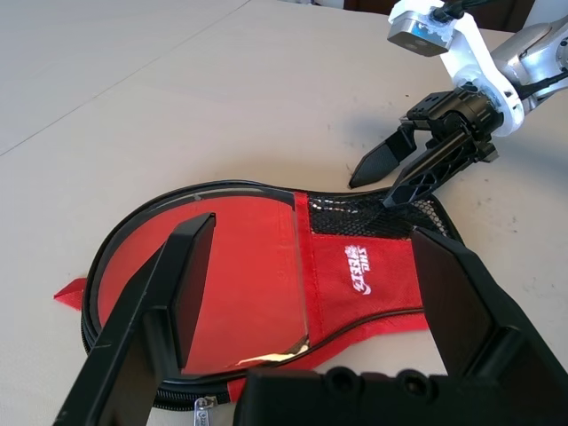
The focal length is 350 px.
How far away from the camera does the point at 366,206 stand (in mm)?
302

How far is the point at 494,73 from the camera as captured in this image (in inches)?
10.36

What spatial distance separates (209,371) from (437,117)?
25.0cm

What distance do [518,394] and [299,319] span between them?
0.176m

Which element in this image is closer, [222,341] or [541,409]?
[541,409]

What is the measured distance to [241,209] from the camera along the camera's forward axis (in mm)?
309

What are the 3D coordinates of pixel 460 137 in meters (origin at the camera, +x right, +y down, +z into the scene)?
(0.133, -0.059, 0.263)

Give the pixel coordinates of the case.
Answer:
(240, 292)

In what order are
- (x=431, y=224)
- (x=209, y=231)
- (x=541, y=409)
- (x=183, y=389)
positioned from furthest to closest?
(x=431, y=224) → (x=183, y=389) → (x=209, y=231) → (x=541, y=409)

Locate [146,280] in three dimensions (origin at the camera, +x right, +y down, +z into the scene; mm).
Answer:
(-34, 16, 86)

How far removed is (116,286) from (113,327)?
20.2 cm

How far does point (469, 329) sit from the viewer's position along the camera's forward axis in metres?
0.087

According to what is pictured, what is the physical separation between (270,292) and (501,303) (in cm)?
19.0

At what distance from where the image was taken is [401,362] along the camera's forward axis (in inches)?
9.04

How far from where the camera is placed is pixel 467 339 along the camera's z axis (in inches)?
3.43

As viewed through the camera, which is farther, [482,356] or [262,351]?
[262,351]

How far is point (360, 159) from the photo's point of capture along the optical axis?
14.35 inches

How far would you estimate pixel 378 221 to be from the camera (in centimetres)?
29.1
